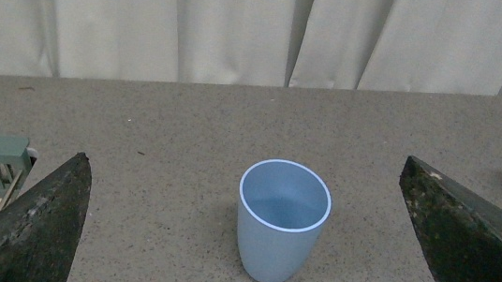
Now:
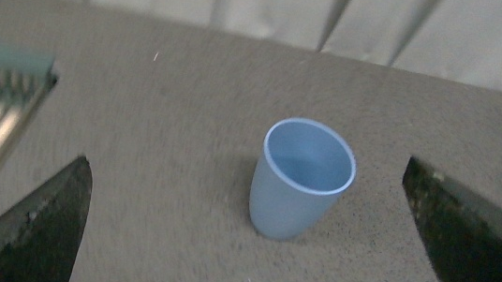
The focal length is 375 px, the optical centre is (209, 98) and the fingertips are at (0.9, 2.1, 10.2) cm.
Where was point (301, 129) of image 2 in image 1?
[273, 169]
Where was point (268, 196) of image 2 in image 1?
[254, 242]
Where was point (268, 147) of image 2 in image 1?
[244, 194]
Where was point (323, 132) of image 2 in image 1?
[295, 168]
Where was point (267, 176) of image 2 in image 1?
[249, 222]
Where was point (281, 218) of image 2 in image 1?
[272, 261]
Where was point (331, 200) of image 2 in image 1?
[315, 235]
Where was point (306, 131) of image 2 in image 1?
[279, 170]
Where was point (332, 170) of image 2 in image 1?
[311, 205]
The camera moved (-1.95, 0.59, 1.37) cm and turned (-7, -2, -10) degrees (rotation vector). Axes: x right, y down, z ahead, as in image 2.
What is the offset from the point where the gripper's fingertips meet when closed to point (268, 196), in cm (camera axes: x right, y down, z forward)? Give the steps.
Match in image 1: (254, 242)
Lens distortion: small
Without the rotation = (254, 242) rotated by (7, 2, 10) degrees = (244, 199)
Disparity in x = 244 − 268 = -24 px
Pixels from centre = 244 − 209 = 35 px
Depth = (focal length × move right − pixels from centre × move ahead) / disparity = (375 × (-1.95) − 35 × 1.37) / (-24) = (-731.25 − 47.95) / (-24) = -779.2 / (-24) = 32.5 cm
Right of the camera = (x − centre x) × depth / focal length = (268 − 209) × 32.5 / 375 = 5.1 cm
Down from the camera = (y − centre y) × depth / focal length = (196 − 98) × 32.5 / 375 = 8.5 cm
Offset = (right, down, depth) − fingertips = (5.1, 8.5, 32.5) − (0.9, 2.1, 10.2) = (4.2, 6.4, 22.3) cm
Between the fingers? no
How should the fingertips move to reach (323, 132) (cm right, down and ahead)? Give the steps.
Match in image 1: (295, 168)
Lens distortion: small
Without the rotation = (295, 168) rotated by (7, 2, 10) degrees = (298, 137)
Disparity in x = 298 − 323 = -25 px
Pixels from centre = 298 − 209 = 89 px
Depth = (focal length × move right − pixels from centre × move ahead) / disparity = (375 × (-1.95) − 89 × 1.37) / (-25) = (-731.25 − 121.93) / (-25) = -853.18 / (-25) = 34.1 cm
Right of the camera = (x − centre x) × depth / focal length = (323 − 209) × 34.1 / 375 = 10.4 cm
Down from the camera = (y − centre y) × depth / focal length = (132 − 98) × 34.1 / 375 = 3.1 cm
Offset = (right, down, depth) − fingertips = (10.4, 3.1, 34.1) − (0.9, 2.1, 10.2) = (9.5, 1.0, 23.9) cm
Between the fingers? no
